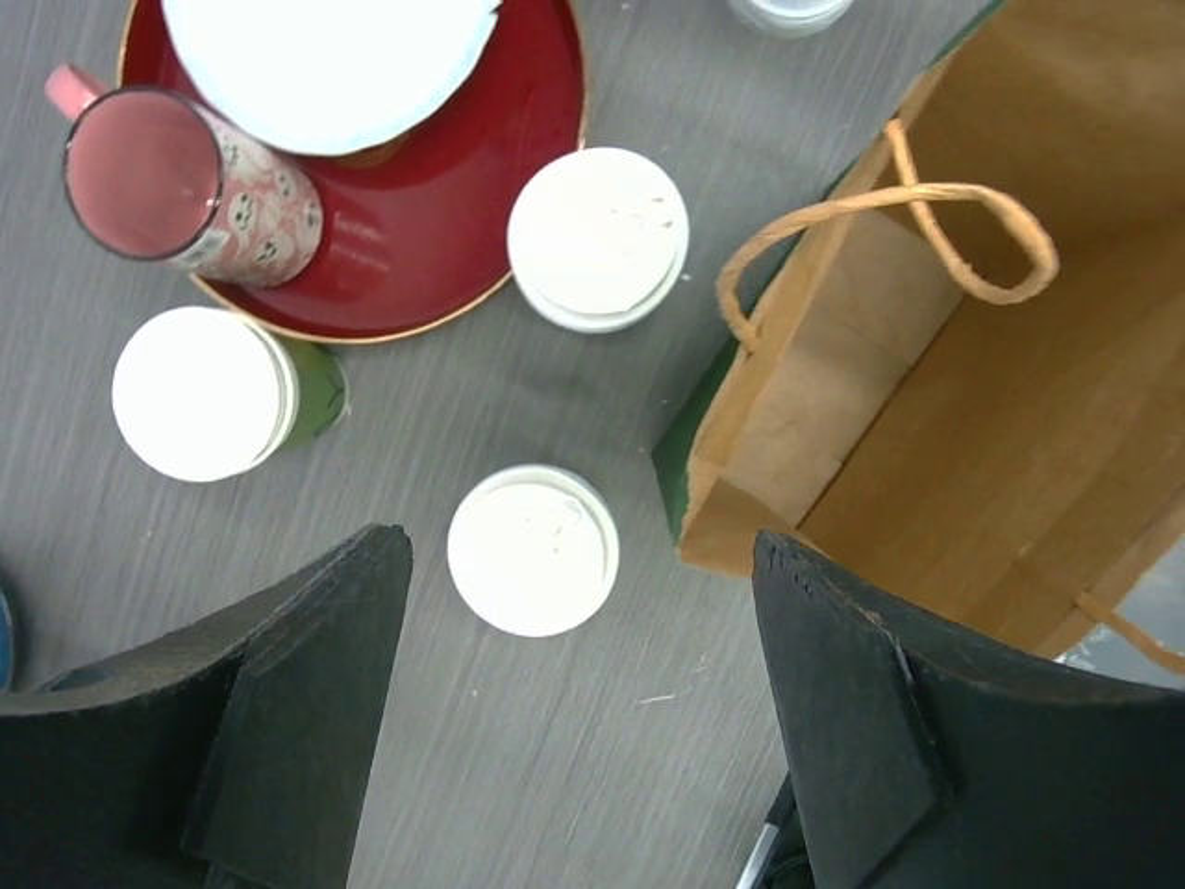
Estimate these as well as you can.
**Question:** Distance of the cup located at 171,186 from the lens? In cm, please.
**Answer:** Roughly 36.3 centimeters

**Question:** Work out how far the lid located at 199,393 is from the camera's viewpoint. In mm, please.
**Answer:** Roughly 366 millimeters

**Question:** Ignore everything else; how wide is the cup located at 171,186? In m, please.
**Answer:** Roughly 0.079 meters

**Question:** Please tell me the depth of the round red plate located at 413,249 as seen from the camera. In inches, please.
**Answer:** Roughly 18.6 inches

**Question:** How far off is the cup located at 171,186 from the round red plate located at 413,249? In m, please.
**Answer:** Roughly 0.146 meters

